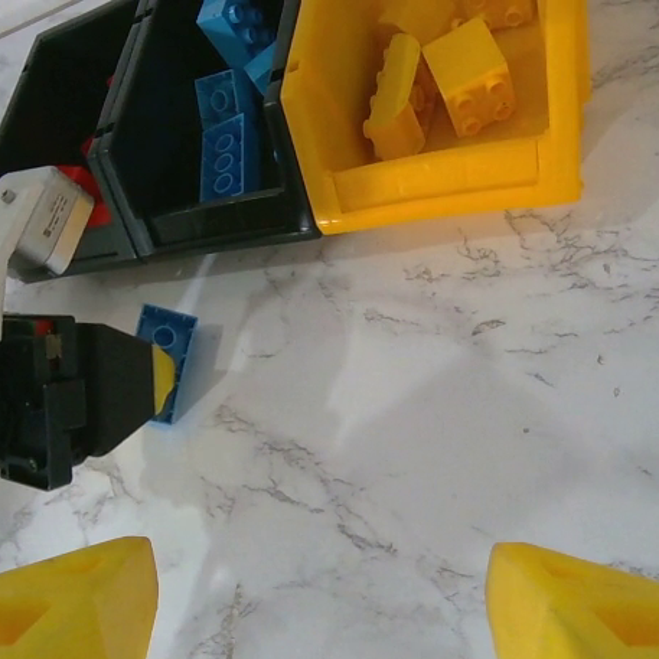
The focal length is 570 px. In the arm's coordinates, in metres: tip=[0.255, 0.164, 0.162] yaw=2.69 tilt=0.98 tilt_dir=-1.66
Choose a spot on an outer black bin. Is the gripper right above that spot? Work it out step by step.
Outer black bin: pixel (150, 43)
Spot straight below the gripper: (508, 604)
Offset right in the image ≈ -0.149 m
Offset up in the image ≈ 0.307 m
Image right, in the arm's axes = (cos(yaw), sin(yaw)) = (cos(2.69), sin(2.69)) = (-0.900, 0.436)
Image up, in the arm's axes = (-sin(yaw), cos(yaw)) = (-0.436, -0.900)
Move = offset right · image right + offset up · image up = -0.149 · (-0.900, 0.436) + 0.307 · (-0.436, -0.900) = (0.000, -0.341) m
New position = tip + move = (0.255, 0.164) + (0.000, -0.341) = (0.255, -0.177) m
Distance to move = √(0.000² + (-0.341)²) = 0.341 m
Lined up (within 0.02 m)? 0.341 ≥ 0.02, so no
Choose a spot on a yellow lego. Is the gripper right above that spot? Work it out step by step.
Yellow lego: pixel (467, 64)
Spot straight below the gripper: (508, 604)
Offset right in the image ≈ 0.023 m (as if seen from straight overhead; perspective puts the point's pixel left of the landing spot)
Offset up in the image ≈ 0.236 m
Image right, in the arm's axes = (cos(yaw), sin(yaw)) = (cos(2.69), sin(2.69)) = (-0.900, 0.436)
Image up, in the arm's axes = (-sin(yaw), cos(yaw)) = (-0.436, -0.900)
Move = offset right · image right + offset up · image up = 0.023 · (-0.900, 0.436) + 0.236 · (-0.436, -0.900) = (-0.124, -0.202) m
New position = tip + move = (0.255, 0.164) + (-0.124, -0.202) = (0.131, -0.038) m
Distance to move = √((-0.124)² + (-0.202)²) = 0.237 m
Lined up (within 0.02 m)? 0.237 ≥ 0.02, so no
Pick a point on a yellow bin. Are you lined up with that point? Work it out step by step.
Yellow bin: pixel (522, 159)
Spot straight below the gripper: (508, 604)
Offset right in the image ≈ 0.038 m
Offset up in the image ≈ 0.164 m
Image right, in the arm's axes = (cos(yaw), sin(yaw)) = (cos(2.69), sin(2.69)) = (-0.900, 0.436)
Image up, in the arm's axes = (-sin(yaw), cos(yaw)) = (-0.436, -0.900)
Move = offset right · image right + offset up · image up = 0.038 · (-0.900, 0.436) + 0.164 · (-0.436, -0.900) = (-0.106, -0.131) m
New position = tip + move = (0.255, 0.164) + (-0.106, -0.131) = (0.149, 0.033) m
Distance to move = √((-0.106)² + (-0.131)²) = 0.169 m
Lined up (within 0.02 m)? 0.169 ≥ 0.02, so no
